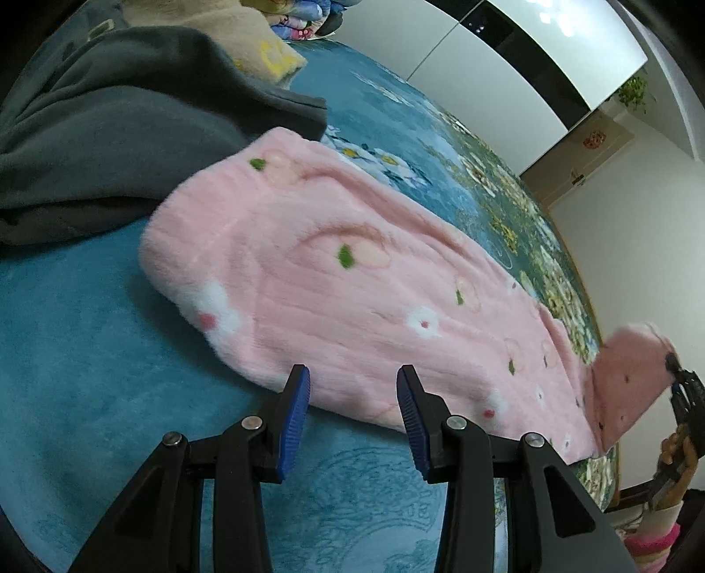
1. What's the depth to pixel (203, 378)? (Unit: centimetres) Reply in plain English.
The distance between the lens and pixel (203, 378) is 12.6 cm.
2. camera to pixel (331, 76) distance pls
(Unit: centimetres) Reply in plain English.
The camera sees pixel (331, 76) at a depth of 50.7 cm.
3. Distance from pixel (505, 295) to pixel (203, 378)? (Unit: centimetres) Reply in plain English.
The segment joining pixel (203, 378) and pixel (505, 295) has a length of 31.2 cm.
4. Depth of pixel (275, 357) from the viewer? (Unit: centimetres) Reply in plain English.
The estimated depth of pixel (275, 357) from the camera is 13.2 cm.
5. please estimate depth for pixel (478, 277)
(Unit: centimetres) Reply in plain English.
Judging by eye, pixel (478, 277) is 26.0 cm from the camera.
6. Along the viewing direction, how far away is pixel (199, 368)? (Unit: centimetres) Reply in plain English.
In camera coordinates, pixel (199, 368) has a depth of 12.7 cm.
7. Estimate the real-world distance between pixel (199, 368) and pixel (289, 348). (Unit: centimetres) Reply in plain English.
The segment joining pixel (199, 368) and pixel (289, 348) has a length of 5.2 cm.
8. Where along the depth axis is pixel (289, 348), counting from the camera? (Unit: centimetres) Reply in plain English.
In this image, the depth of pixel (289, 348) is roughly 13.4 cm.
